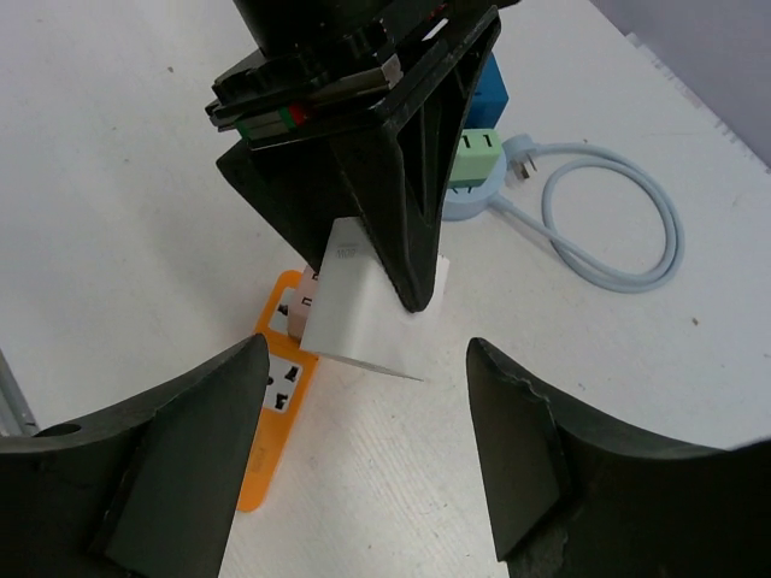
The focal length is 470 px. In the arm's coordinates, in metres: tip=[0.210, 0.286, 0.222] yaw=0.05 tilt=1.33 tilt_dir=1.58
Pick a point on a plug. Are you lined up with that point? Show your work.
Plug: pixel (521, 149)
Going straight down, the gripper lands at: (355, 372)
Error right in the image ≈ 0.158 m
Error up in the image ≈ 0.252 m
Image right, in the arm's axes = (cos(yaw), sin(yaw)) = (cos(0.05), sin(0.05)) = (0.999, 0.050)
Image up, in the arm's axes = (-sin(yaw), cos(yaw)) = (-0.050, 0.999)
Move = error right · image right + error up · image up = 0.158 · (0.999, 0.050) + 0.252 · (-0.050, 0.999) = (0.145, 0.260) m
Target = tip + move = (0.210, 0.286) + (0.145, 0.260) = (0.355, 0.546) m
Length of the move = √(0.145² + 0.260²) = 0.298 m
Lined up (within 0.02 m)? 0.298 ≥ 0.02, so no
